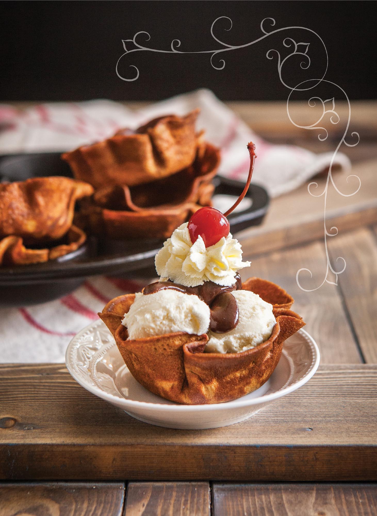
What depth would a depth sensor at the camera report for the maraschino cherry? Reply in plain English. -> I'd say 509 millimeters.
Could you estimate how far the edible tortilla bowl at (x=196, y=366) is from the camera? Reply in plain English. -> Approximately 476 millimeters.
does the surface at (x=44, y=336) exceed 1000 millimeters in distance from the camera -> No.
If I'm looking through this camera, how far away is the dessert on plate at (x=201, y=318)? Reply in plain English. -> It's 481 millimeters away.
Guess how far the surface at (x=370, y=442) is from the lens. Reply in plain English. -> 497 millimeters from the camera.
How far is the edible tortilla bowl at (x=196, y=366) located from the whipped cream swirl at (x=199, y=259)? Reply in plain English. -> Approximately 66 millimeters.
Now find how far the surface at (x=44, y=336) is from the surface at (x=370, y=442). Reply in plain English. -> Best guess: 303 millimeters.
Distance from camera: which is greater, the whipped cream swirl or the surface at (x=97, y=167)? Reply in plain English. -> Looks like the surface at (x=97, y=167).
